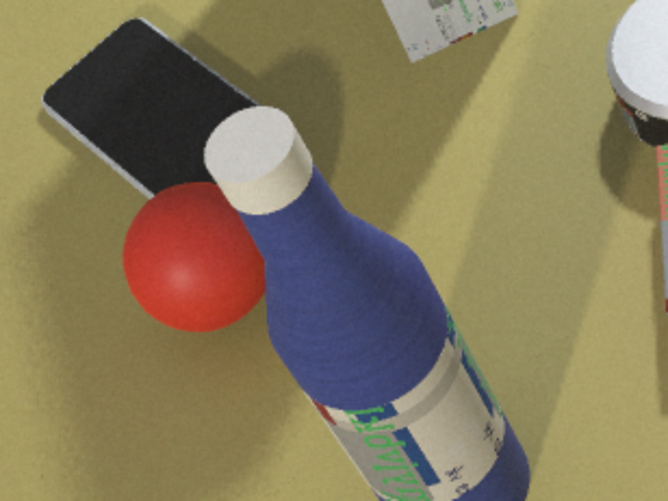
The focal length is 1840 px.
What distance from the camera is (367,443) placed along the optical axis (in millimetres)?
671

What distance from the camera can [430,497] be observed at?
2.300 feet

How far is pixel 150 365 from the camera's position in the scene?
0.846 metres

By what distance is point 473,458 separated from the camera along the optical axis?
69.5cm

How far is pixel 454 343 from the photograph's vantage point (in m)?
0.663

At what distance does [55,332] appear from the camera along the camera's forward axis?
0.877m

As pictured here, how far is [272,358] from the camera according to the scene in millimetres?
824

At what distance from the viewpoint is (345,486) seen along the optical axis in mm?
773
